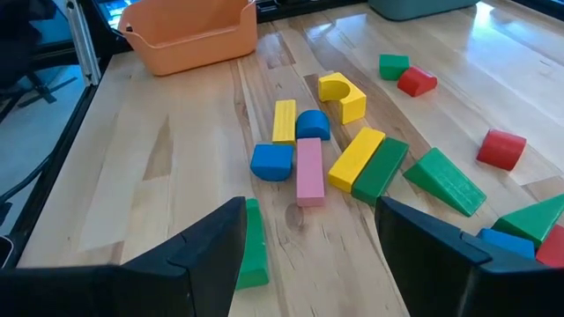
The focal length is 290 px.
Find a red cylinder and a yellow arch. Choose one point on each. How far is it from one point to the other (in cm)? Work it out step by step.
Red cylinder: pixel (501, 148), depth ≈ 25.7 cm
Yellow arch: pixel (342, 95), depth ≈ 34.6 cm
Difference in the image plane ≈ 14.4 cm
Depth difference = 34.6 - 25.7 = 8.9 cm
Distance = √(difference in the image plane² + depth difference²) = √(14.4² + 8.9²) = 16.9 cm
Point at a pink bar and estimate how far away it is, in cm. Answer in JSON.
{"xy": [308, 172], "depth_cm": 26.9}
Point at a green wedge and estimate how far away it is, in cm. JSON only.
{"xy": [446, 180], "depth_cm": 24.3}
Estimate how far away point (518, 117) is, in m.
0.306
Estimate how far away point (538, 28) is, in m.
0.425
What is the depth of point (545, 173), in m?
0.254
